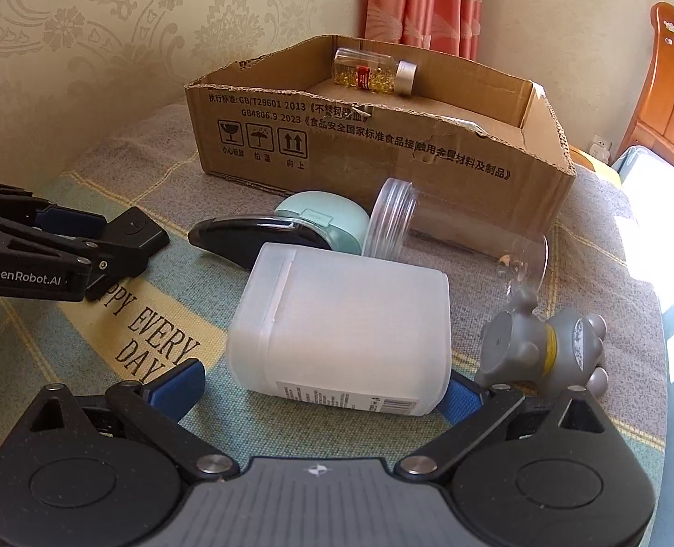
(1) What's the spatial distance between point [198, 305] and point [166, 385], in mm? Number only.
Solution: 83
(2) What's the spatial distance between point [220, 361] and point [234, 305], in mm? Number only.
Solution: 33
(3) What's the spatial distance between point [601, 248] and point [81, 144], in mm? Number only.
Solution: 515
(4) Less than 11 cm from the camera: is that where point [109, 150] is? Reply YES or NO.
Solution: NO
